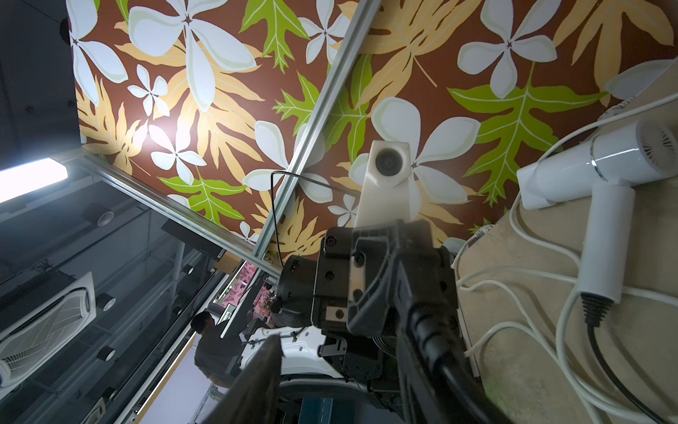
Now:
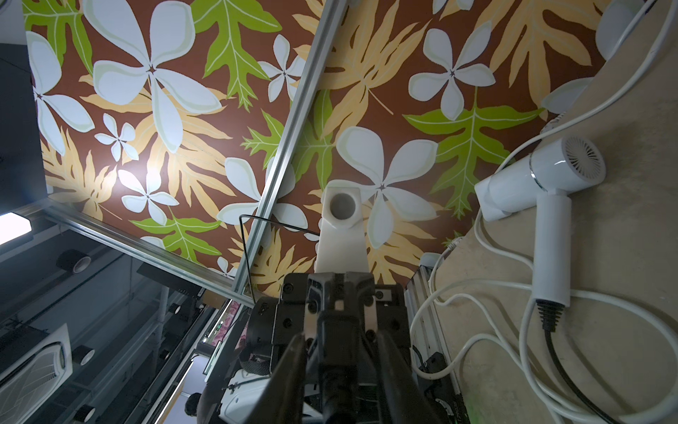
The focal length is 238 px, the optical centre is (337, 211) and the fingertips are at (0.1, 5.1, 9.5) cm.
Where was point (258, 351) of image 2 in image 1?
[288, 306]
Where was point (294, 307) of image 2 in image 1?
[337, 261]
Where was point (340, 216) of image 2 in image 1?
[385, 173]
